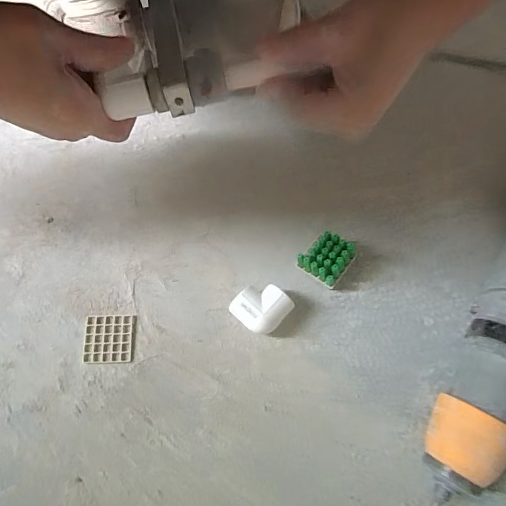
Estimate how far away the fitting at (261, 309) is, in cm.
33.8
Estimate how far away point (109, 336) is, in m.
0.338
